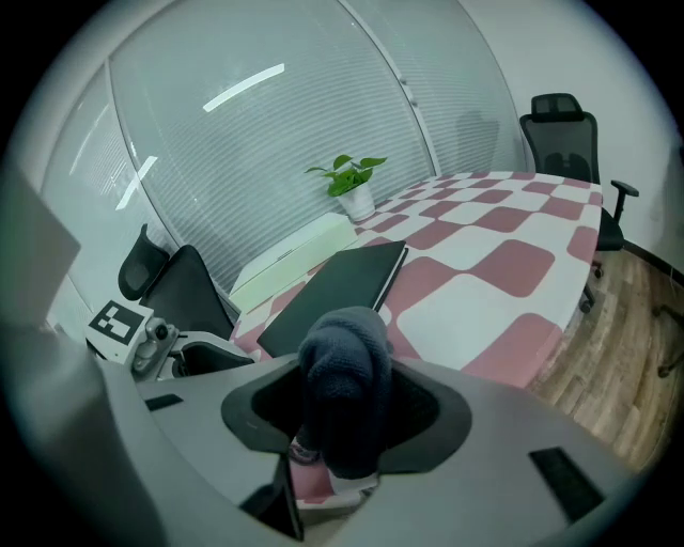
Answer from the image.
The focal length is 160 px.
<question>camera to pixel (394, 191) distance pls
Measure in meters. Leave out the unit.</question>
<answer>0.630</answer>
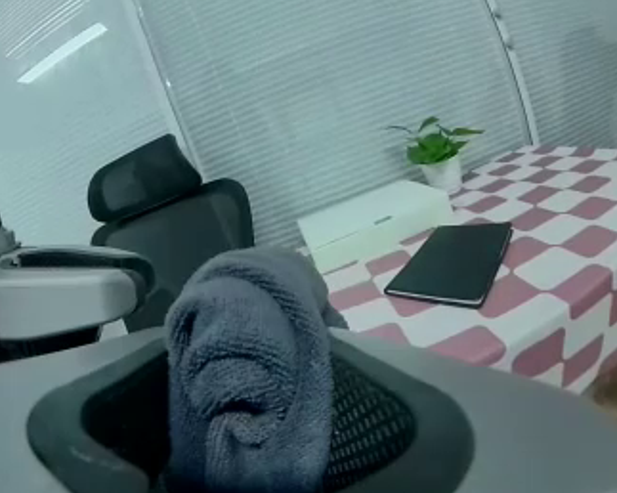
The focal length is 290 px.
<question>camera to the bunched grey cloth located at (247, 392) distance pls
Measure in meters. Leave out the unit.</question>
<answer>0.078</answer>
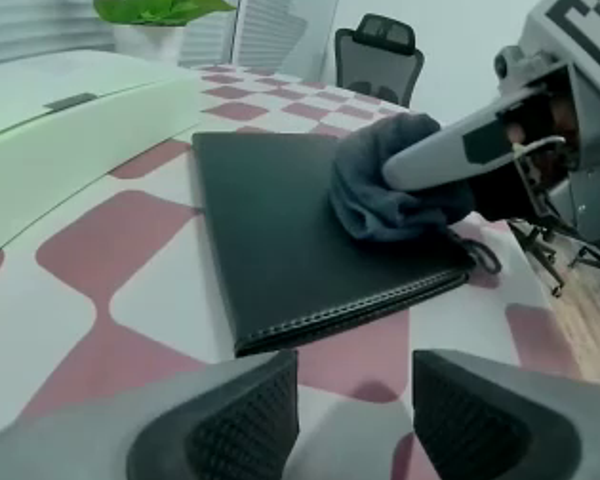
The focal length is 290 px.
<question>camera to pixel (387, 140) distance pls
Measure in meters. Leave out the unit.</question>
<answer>0.165</answer>
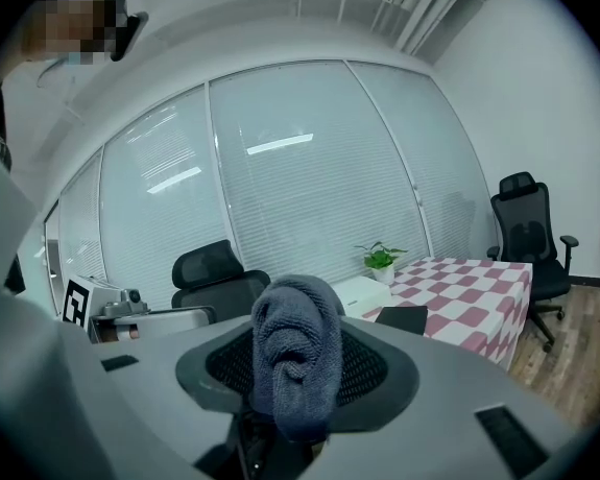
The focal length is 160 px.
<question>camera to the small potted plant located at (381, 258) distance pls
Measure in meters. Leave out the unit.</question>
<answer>0.690</answer>
